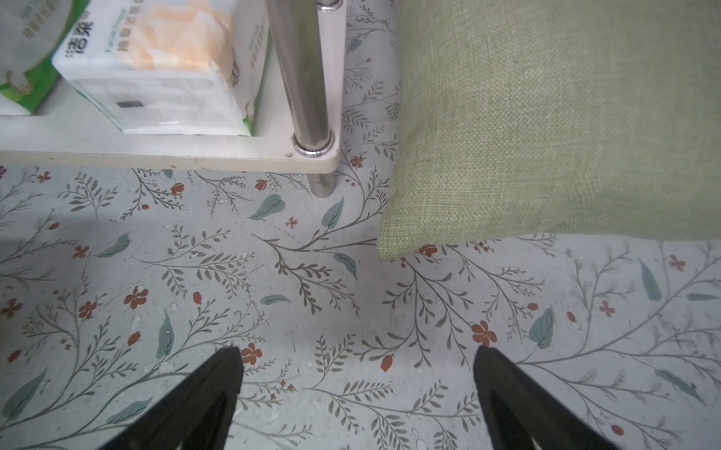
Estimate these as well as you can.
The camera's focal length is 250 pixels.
Which way should the wrist camera pan, right or left, to bring the pale green fabric pillow located at x=561, y=100 to the middle of the image? -> right
Which way must the camera pan, left or right, for the pale green fabric pillow located at x=561, y=100 to leave the frame without ever passing the middle? -> left
